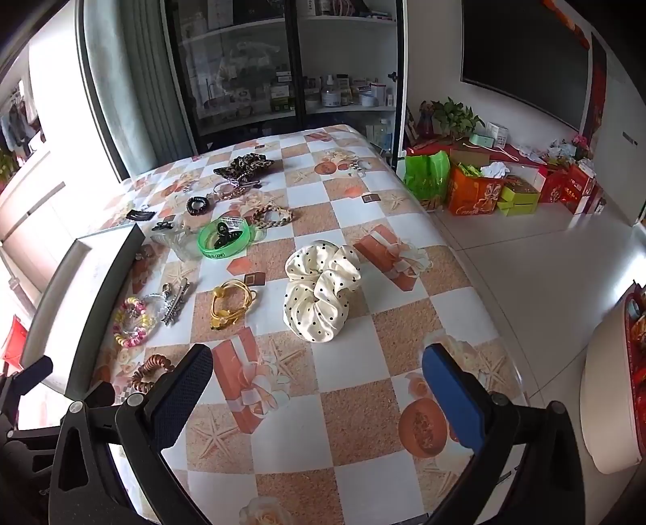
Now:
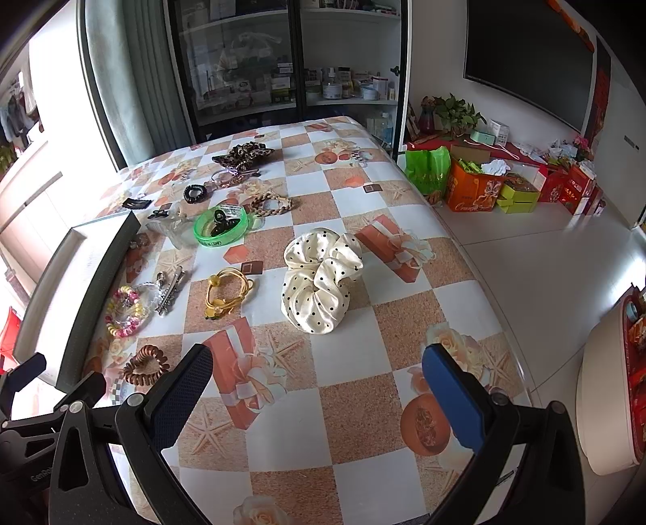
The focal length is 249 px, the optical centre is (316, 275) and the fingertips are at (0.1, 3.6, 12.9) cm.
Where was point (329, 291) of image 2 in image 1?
[329, 301]
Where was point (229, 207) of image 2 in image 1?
[231, 220]
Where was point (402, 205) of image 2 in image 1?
[400, 215]
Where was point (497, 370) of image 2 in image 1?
[493, 374]
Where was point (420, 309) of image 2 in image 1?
[417, 317]
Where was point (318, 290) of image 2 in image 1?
[318, 301]
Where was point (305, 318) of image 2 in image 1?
[306, 327]
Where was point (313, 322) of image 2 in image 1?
[313, 331]
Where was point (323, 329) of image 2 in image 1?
[323, 338]
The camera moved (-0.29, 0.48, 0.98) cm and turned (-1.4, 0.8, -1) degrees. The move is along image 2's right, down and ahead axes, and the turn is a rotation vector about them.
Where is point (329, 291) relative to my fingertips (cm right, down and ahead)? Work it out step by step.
Match in image 1: (329, 301)
Lens distortion: small
With the camera's turn undone = (329, 301) rotated by (1.4, -0.8, 1) degrees = (325, 295)
Parallax in x = 325 - 329 = -4 px, too small to triangulate
Depth by eye ≈ 20.6 cm
Right of the camera = (x - centre x) · depth / focal length = (329 - 316) · 20.6 / 249 = 1.1 cm
Down from the camera = (y - centre y) · depth / focal length = (291 - 275) · 20.6 / 249 = 1.3 cm
From the fingertips = (right, down, depth) - fingertips = (1.1, 1.3, 20.6) - (0.1, 3.6, 12.9) = (1.0, -2.3, 7.7) cm
Between the fingers? no
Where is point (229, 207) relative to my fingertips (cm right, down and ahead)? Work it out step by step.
Match in image 1: (231, 220)
Lens distortion: small
With the camera's turn undone = (231, 220) rotated by (1.4, -0.8, 1) degrees = (228, 212)
Parallax in y = 212 - 207 = 5 px, too small to triangulate
Depth by eye ≈ 31.8 cm
Right of the camera ≈ -11.9 cm
Down from the camera ≈ -9.3 cm
From the fingertips = (right, down, depth) - fingertips = (-11.9, -9.3, 31.8) - (0.1, 3.6, 12.9) = (-12.0, -12.9, 18.9) cm
Between the fingers? no
